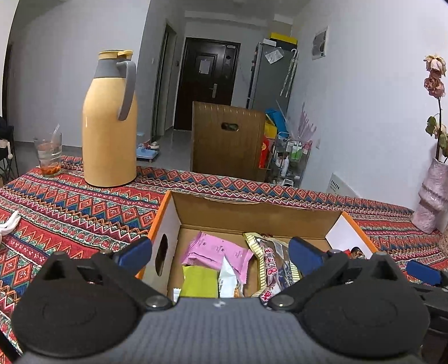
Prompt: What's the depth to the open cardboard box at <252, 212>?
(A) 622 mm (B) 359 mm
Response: B

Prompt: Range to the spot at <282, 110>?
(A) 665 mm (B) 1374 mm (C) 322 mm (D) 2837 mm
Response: D

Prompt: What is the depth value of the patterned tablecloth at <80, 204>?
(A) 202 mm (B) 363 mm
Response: B

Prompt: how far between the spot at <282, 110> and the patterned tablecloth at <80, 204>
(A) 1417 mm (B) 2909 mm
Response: B

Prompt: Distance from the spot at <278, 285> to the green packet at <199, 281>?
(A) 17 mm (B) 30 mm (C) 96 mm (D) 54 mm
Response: C

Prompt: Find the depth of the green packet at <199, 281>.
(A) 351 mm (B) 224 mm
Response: B

